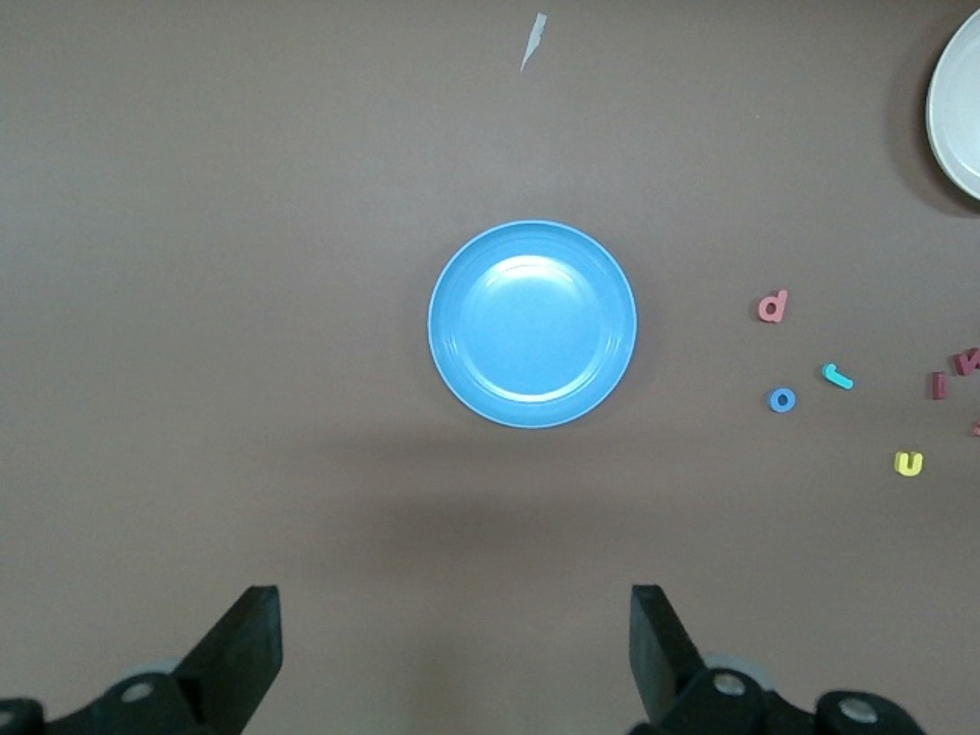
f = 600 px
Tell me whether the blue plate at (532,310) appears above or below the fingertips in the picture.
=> Above
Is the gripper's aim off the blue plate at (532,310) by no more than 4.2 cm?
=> No
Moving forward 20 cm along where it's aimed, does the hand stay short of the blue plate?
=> Yes
